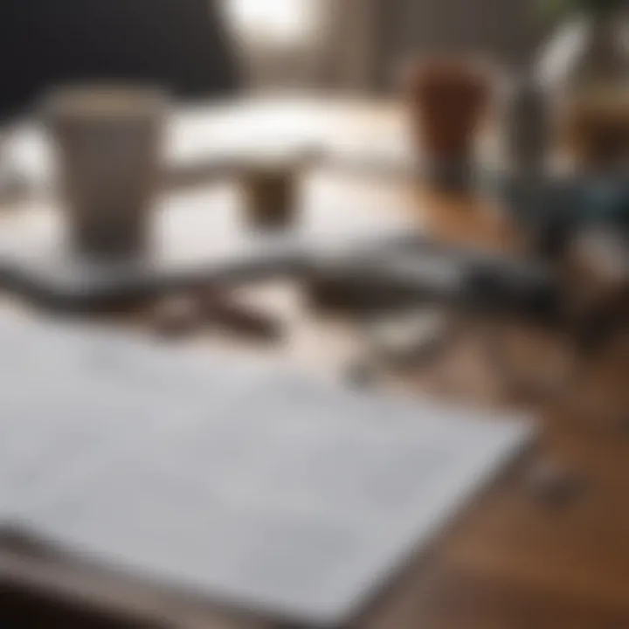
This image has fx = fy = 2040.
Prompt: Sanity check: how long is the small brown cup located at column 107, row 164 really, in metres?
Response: 0.105 metres

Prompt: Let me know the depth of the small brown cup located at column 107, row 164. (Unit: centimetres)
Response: 125.1 centimetres

